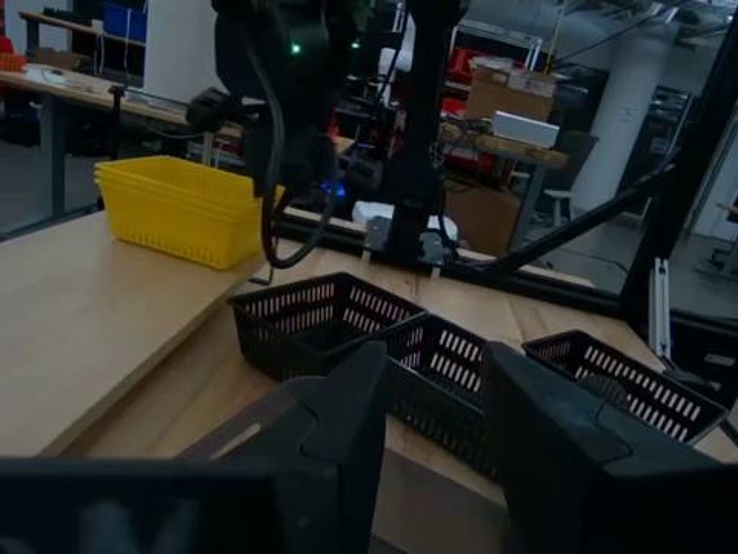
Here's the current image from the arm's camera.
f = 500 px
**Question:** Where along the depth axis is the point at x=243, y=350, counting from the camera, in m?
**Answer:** Around 0.429 metres.

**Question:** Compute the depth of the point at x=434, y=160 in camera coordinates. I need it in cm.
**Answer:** Depth: 68.7 centimetres.

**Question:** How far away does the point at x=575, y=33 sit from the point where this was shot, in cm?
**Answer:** That's 413.7 centimetres.

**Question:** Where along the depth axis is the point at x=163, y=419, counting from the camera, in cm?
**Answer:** Maybe 34.3 centimetres.

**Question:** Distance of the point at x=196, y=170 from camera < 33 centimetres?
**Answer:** no

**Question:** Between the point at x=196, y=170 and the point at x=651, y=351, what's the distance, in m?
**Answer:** I get 0.632 metres.

